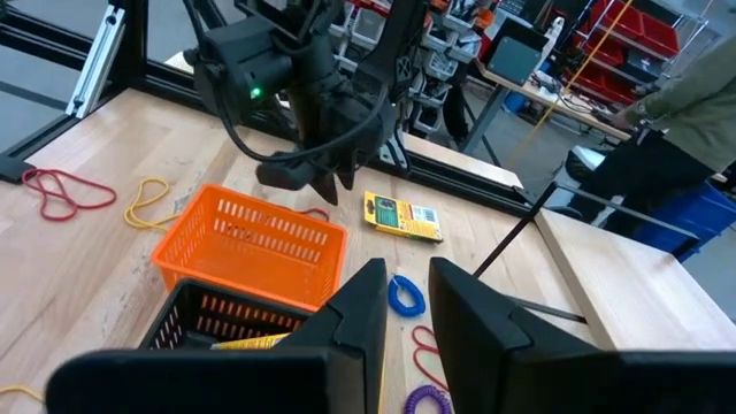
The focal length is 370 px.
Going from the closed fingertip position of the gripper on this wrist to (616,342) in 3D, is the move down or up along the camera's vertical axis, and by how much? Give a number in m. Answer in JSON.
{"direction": "down", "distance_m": 0.084}

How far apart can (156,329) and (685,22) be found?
5270 mm

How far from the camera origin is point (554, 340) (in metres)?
0.059

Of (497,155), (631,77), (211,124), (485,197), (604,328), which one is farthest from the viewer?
(631,77)

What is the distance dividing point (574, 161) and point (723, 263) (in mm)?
1666

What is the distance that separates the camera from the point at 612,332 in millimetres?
287

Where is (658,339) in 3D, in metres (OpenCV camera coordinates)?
(0.239, 0.109, 0.304)

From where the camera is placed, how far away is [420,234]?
1.728ft

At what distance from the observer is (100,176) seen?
15.89 inches

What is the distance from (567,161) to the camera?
2.258 m

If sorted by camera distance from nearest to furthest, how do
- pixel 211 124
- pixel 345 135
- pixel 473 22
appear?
pixel 345 135, pixel 211 124, pixel 473 22

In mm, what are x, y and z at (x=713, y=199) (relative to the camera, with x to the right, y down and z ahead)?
(2447, -62, 2613)

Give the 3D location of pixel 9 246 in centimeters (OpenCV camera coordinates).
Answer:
(-30.4, 3.2, 31.1)

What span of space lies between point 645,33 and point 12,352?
5.179 metres

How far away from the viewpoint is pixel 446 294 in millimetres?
86

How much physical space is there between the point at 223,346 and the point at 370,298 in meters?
0.267

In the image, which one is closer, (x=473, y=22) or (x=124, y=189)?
(x=124, y=189)

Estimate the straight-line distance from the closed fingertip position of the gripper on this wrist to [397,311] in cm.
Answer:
32.2

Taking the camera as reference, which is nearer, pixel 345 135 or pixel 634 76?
pixel 345 135

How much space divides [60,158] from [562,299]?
2.219ft

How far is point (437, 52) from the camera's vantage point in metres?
2.038

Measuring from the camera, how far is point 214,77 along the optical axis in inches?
11.29

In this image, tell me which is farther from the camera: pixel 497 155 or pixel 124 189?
pixel 497 155

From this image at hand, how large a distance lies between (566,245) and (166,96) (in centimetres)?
57.6

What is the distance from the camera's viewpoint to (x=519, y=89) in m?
2.067

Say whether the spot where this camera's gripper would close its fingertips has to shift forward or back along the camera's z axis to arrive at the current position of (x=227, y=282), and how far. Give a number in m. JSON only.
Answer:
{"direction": "forward", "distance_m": 0.188}

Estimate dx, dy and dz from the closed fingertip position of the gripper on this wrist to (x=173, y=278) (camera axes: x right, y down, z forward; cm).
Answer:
(-16.9, 3.8, 18.7)
